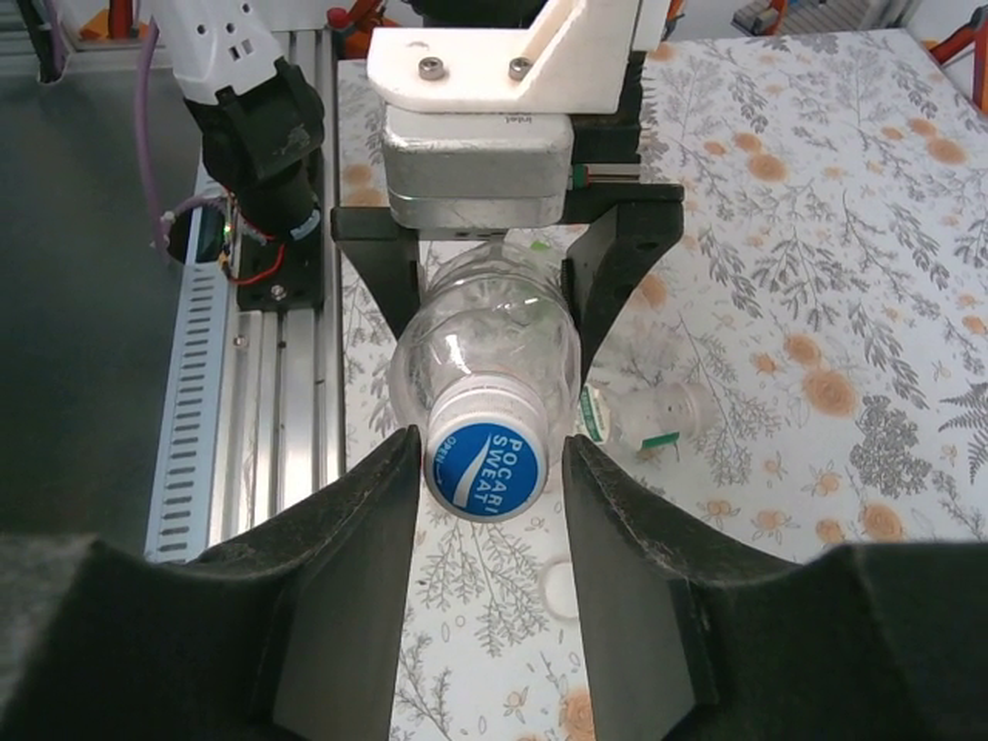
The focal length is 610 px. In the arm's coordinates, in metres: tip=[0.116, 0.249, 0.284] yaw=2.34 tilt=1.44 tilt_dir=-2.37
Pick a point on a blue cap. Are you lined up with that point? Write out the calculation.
Blue cap: at (487, 468)
Spot straight below the gripper: (489, 446)
Offset right in the picture ≈ -0.001 m
Offset up in the picture ≈ -0.009 m
Picture right, in the arm's axes = (cos(yaw), sin(yaw)) = (cos(2.34), sin(2.34)) = (-0.696, 0.718)
Picture up, in the arm's axes = (-sin(yaw), cos(yaw)) = (-0.718, -0.696)
Move = offset right × picture right + offset up × picture up = -0.001 × (-0.696, 0.718) + (-0.009) × (-0.718, -0.696) = (0.007, 0.006) m
Target = tip + move = (0.116, 0.249) + (0.007, 0.006) = (0.123, 0.255) m
Distance to move = √(0.007² + 0.006²) = 0.009 m
Lined up (within 0.02 m)? 0.009 < 0.02, so yes
